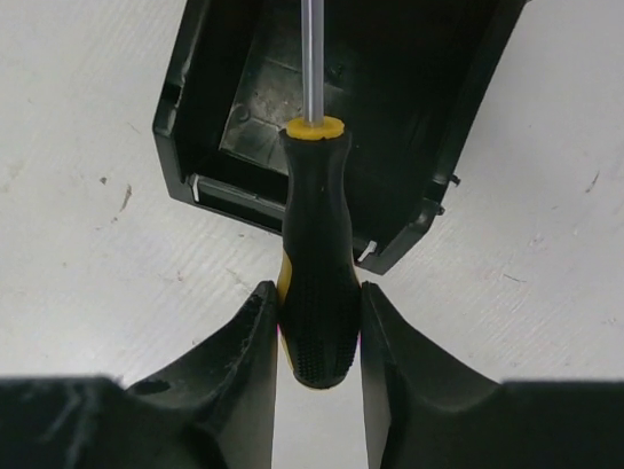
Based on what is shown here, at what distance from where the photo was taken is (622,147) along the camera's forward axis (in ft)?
0.85

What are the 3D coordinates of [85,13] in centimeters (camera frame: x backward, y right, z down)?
(-26.4, -12.0, -11.7)

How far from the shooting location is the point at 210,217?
0.29 m

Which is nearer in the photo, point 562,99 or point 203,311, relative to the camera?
point 562,99

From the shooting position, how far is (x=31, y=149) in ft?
0.94

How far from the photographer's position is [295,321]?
0.450 feet

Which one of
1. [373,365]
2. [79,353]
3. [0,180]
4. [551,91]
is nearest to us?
[373,365]

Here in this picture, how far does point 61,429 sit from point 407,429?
41mm

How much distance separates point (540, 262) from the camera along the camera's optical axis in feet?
0.92

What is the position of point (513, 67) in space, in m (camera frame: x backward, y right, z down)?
(-0.255, 0.106, -0.087)

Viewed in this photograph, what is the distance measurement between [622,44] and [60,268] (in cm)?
34.0

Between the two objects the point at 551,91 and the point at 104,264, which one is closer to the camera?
the point at 551,91

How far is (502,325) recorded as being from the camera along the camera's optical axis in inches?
11.52

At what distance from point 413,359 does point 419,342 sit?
0.01 metres

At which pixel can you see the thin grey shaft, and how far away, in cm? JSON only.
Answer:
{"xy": [310, 37], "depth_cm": 11.4}

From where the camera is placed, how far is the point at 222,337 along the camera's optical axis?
0.328ft

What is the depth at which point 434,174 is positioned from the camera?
192 millimetres

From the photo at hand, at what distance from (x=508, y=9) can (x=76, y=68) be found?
0.22 metres
